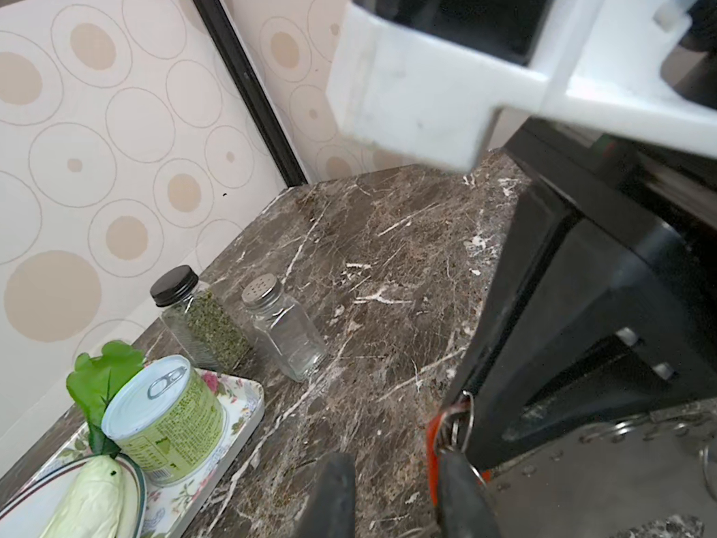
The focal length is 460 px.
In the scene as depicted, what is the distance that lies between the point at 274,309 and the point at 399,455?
150 mm

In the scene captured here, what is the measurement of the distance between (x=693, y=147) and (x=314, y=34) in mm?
734

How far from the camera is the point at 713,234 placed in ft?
0.306

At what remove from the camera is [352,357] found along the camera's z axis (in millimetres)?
424

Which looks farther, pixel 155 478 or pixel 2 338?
pixel 2 338

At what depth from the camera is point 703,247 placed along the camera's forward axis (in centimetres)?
9.8

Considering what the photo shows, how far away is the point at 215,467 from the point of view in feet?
1.237

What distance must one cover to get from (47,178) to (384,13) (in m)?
0.665

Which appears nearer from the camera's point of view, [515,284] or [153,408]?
[515,284]

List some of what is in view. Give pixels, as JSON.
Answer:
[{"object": "keyring plate", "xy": [593, 468]}]

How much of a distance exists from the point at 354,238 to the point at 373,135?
51.6cm

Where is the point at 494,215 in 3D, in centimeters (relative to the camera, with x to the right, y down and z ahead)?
(15.2, -5.6, 49.3)

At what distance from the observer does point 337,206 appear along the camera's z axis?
69.0cm

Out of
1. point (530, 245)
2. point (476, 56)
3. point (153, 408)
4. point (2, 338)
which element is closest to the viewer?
point (476, 56)

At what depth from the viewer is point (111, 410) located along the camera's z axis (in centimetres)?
40.2

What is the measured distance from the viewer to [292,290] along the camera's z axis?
0.560 m

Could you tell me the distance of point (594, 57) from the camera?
0.084m

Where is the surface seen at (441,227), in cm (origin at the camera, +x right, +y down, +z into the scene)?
(9.8, -4.6, 52.2)
